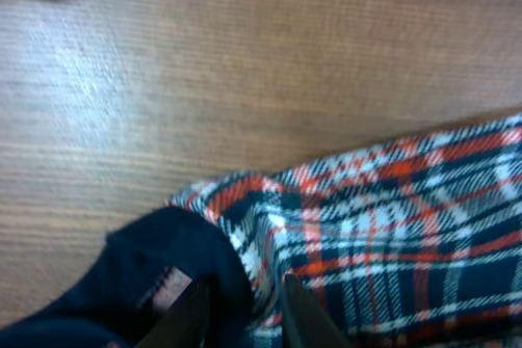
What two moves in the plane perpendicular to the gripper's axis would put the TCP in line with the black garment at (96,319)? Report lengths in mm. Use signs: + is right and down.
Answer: [-58, 35]
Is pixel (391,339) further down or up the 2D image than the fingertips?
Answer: down
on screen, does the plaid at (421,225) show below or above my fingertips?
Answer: above
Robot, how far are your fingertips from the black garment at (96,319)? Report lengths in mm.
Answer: 71
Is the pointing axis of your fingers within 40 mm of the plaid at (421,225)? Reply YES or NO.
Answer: NO
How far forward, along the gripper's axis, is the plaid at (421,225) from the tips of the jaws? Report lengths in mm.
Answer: 35
